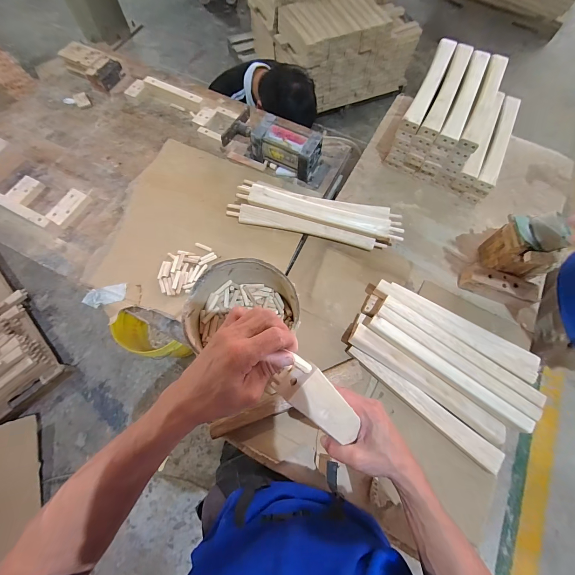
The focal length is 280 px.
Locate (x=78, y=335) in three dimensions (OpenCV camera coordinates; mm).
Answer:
(-1057, 244, 1430)

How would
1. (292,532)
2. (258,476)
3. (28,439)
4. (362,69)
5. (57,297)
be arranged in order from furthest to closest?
1. (362,69)
2. (57,297)
3. (28,439)
4. (258,476)
5. (292,532)

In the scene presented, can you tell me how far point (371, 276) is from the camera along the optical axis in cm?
73.8

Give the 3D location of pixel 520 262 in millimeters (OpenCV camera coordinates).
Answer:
(522, -56, 634)

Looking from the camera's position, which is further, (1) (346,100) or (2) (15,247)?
(1) (346,100)

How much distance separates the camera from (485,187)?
751mm

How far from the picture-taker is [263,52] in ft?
5.763

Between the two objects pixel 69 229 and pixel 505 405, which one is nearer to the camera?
pixel 505 405

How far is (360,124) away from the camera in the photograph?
179.6 cm

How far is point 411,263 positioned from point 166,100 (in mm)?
926

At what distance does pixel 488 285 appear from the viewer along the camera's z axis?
2.216 ft

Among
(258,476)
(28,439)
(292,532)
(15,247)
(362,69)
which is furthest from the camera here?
(362,69)

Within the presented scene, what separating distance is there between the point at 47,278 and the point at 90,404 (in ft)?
2.249

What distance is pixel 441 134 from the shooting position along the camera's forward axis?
696mm

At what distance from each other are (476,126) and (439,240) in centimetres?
28.4

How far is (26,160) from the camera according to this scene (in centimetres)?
83.2

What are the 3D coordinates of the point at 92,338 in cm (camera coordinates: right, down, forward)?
(-97.7, 25.4, 142.0)

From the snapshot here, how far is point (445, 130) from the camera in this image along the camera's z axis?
27.37 inches

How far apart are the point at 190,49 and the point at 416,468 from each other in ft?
9.049

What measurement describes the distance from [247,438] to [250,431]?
0.051 feet

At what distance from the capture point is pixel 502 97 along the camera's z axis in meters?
0.827

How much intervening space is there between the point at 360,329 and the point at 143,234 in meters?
0.605

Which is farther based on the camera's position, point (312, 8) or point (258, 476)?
point (312, 8)
